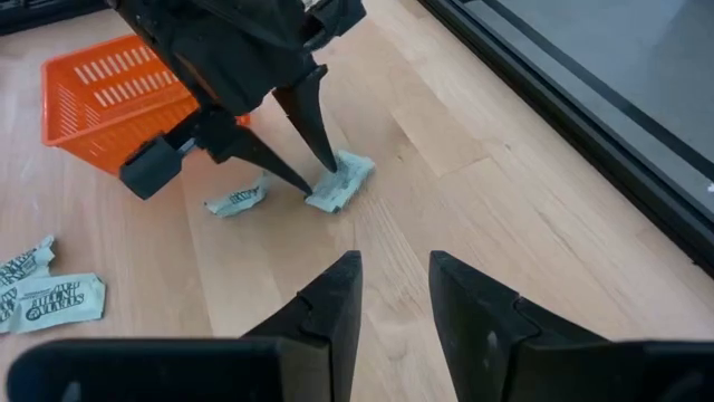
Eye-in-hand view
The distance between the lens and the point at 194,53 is 165 mm.
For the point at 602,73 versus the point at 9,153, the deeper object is the point at 602,73.
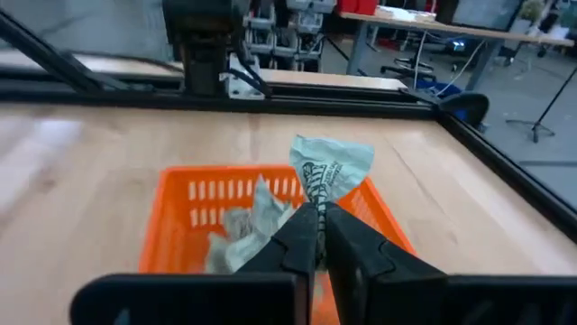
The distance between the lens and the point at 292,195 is 235 mm.
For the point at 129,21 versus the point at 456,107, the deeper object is the point at 129,21.
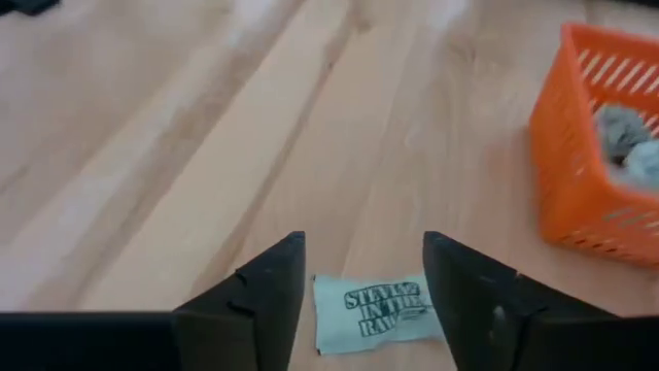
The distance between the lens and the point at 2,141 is 172 mm.
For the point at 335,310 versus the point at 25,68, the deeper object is the point at 25,68.
